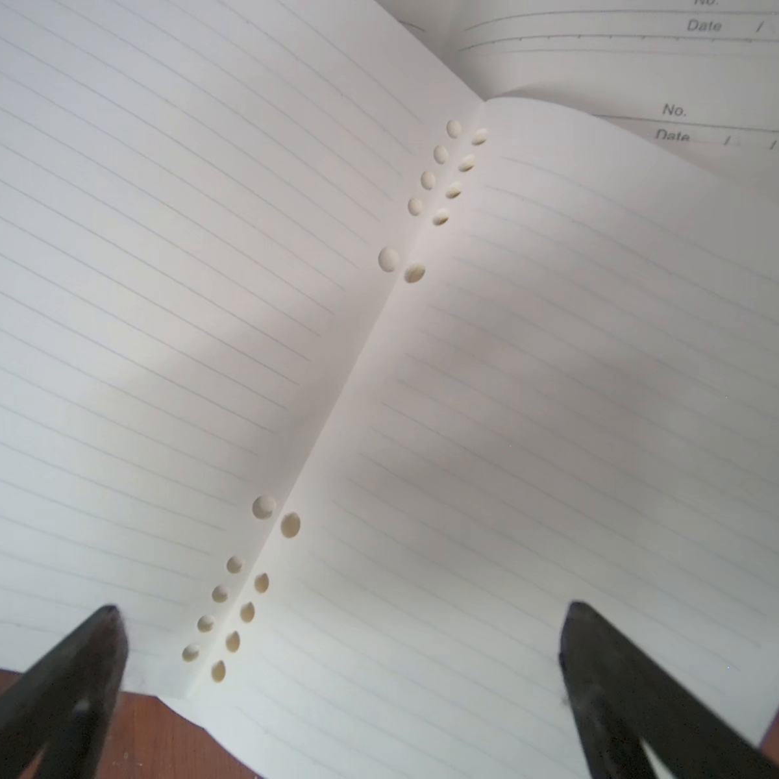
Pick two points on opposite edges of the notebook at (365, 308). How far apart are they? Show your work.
Actual size: about 26.9 cm
Opposite edges: (193, 720), (461, 82)
Size in pixels = sqrt((461 - 193)^2 + (720 - 82)^2) = 692 px
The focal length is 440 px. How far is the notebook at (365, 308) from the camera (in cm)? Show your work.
Distance from the camera = focal length * actual size / size in pixels = 440 * 26.9 / 692 = 17.1 cm
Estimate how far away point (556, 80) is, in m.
0.158
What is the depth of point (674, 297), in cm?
13.9
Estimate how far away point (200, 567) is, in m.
0.167
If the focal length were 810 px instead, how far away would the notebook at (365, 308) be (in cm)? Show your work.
Distance from the camera = focal length * actual size / size in pixels = 810 * 26.9 / 692 = 31.5 cm
